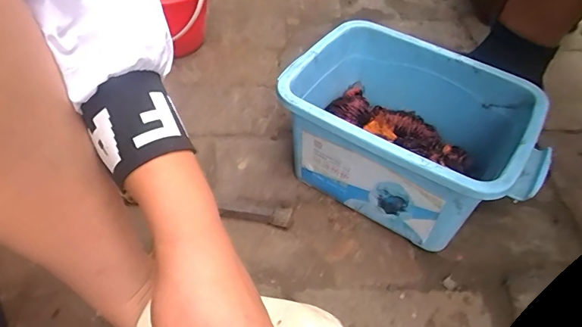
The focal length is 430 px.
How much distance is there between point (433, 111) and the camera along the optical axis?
1.864 ft

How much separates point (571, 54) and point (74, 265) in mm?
871

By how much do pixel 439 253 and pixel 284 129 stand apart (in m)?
0.282

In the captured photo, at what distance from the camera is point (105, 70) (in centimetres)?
24.9

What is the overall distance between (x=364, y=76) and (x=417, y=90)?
0.077 metres

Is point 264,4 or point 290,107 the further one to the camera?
point 264,4

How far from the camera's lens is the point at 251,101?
0.690 m

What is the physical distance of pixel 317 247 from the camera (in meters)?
0.529

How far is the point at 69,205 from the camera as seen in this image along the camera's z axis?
10.48 inches

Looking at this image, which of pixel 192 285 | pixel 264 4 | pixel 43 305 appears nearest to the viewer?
pixel 192 285

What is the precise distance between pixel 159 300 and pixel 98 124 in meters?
0.111

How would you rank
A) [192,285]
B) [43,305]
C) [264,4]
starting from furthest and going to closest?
[264,4]
[43,305]
[192,285]

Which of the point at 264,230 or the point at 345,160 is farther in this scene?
the point at 264,230

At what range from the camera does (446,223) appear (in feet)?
1.513

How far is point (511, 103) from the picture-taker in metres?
0.488

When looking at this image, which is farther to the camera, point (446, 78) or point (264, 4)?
point (264, 4)

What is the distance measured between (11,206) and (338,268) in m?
0.359

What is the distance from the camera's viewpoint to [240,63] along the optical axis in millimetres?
775

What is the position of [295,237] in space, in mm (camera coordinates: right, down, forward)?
(5, 92, 536)

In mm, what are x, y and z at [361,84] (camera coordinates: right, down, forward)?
(99, -112, 605)

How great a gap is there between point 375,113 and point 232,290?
0.386m

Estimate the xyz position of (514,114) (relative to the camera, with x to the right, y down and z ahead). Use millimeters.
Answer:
(256, -56, 491)

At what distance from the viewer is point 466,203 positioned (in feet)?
1.383
